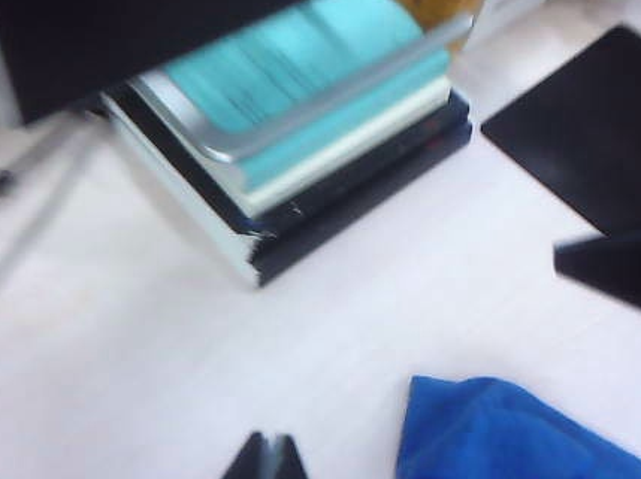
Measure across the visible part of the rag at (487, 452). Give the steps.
Physical span ≈ 18.3 cm
Edge pixels: (398, 452), (626, 452)
Span in the image = 626 - 398 = 228 px
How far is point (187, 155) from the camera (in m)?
0.578
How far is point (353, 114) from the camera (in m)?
0.589
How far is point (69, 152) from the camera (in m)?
0.623
